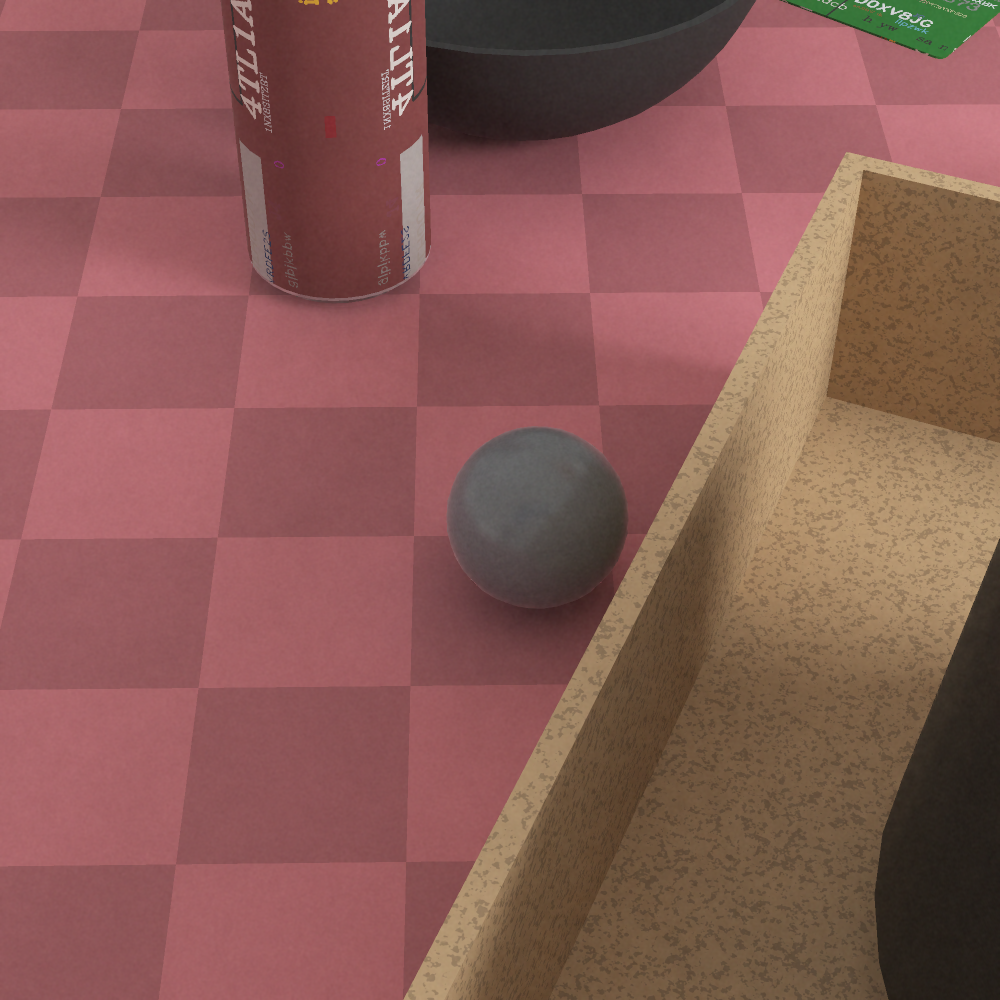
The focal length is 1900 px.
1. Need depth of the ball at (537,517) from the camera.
42.6 centimetres.
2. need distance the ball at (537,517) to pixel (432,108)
18.4 centimetres.
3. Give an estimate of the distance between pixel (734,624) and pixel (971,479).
8.2 centimetres.
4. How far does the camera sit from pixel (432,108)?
56.3 centimetres.
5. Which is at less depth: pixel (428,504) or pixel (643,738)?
Pixel (643,738).
